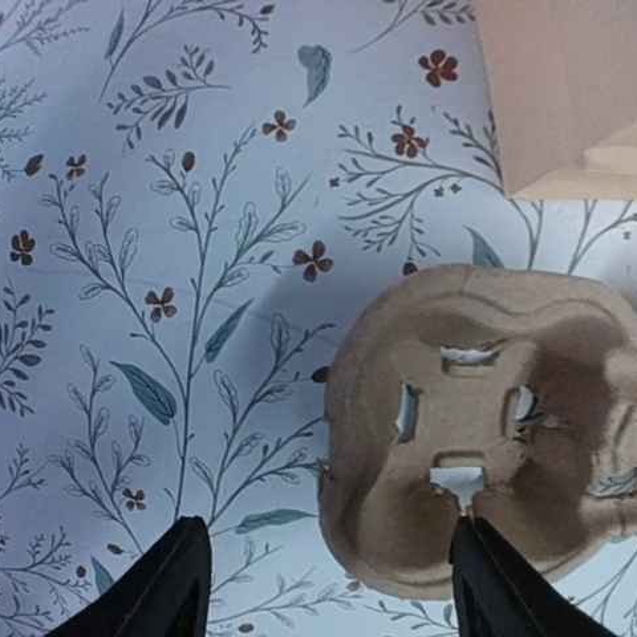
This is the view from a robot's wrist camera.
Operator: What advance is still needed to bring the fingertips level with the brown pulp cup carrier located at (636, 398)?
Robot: 3.4 centimetres
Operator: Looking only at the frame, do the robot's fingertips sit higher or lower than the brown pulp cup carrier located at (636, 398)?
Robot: Lower
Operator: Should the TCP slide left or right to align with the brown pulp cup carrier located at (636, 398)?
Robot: Right
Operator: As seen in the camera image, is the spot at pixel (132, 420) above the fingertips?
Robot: Yes
